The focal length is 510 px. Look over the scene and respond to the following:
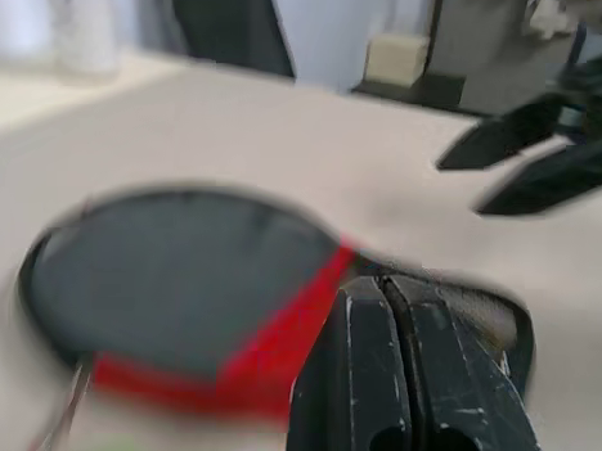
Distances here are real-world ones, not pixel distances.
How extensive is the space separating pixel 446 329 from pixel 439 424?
0.055 feet

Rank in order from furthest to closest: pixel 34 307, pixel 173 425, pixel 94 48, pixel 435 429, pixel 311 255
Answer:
pixel 94 48 → pixel 311 255 → pixel 34 307 → pixel 173 425 → pixel 435 429

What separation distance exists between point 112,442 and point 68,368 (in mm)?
50

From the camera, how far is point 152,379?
220 mm

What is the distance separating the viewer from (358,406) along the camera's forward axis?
0.060m

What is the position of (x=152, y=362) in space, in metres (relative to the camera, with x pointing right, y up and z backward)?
(-0.067, -0.062, -0.230)

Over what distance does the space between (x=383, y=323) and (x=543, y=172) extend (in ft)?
0.586

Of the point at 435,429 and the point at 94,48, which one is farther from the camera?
the point at 94,48

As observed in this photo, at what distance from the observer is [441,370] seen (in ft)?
0.211

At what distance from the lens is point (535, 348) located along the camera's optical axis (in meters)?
0.268

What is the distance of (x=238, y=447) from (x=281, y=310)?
85 mm

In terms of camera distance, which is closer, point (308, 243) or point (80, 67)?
point (308, 243)

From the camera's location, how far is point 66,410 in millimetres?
209

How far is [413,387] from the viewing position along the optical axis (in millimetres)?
63

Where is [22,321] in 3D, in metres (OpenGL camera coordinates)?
(-0.137, -0.048, -0.257)

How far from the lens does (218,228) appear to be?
34.3 centimetres

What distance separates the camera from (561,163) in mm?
218

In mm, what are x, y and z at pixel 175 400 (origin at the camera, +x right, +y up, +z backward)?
(-53, -75, -216)

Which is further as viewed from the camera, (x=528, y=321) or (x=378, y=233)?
(x=378, y=233)

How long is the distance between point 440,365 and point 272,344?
0.186 m

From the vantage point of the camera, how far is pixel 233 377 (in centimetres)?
22.1

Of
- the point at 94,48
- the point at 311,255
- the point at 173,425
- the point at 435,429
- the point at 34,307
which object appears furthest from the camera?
the point at 94,48

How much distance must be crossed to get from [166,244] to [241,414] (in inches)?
5.46
